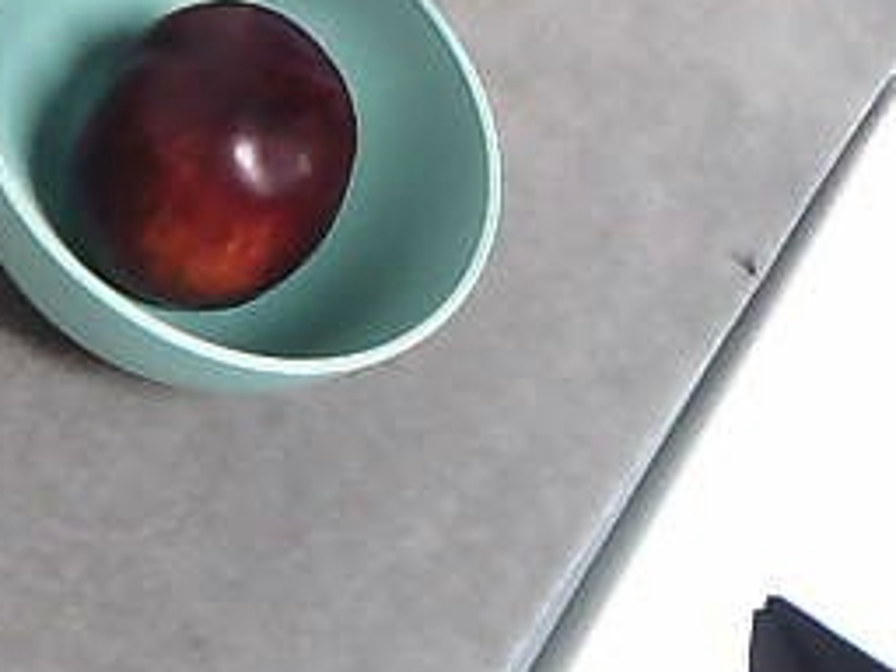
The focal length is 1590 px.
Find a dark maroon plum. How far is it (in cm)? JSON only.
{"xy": [222, 141], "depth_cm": 32.9}
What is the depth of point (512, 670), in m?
0.369
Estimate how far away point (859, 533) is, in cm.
43.4
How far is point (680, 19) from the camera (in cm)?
49.3
